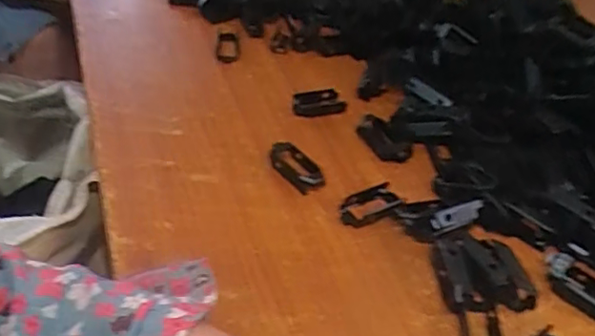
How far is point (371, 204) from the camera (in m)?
0.401
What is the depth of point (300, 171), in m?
0.417
